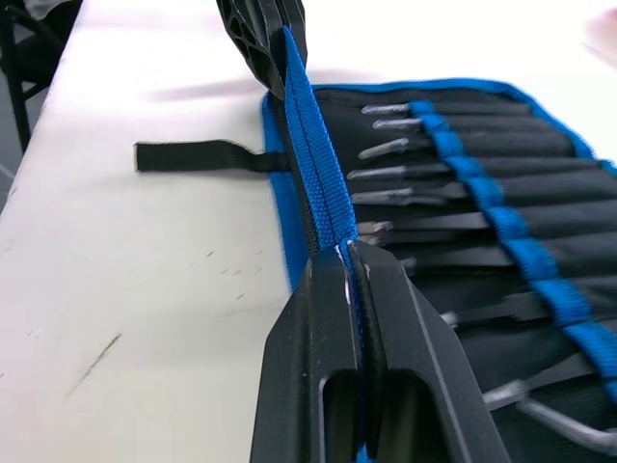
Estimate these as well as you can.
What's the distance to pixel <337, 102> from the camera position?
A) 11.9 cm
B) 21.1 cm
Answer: B) 21.1 cm
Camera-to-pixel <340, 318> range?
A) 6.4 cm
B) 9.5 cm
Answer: A) 6.4 cm
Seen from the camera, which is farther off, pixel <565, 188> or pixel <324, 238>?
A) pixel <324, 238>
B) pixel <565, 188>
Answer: B) pixel <565, 188>
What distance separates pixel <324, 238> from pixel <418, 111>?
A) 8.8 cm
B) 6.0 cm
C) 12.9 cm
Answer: C) 12.9 cm
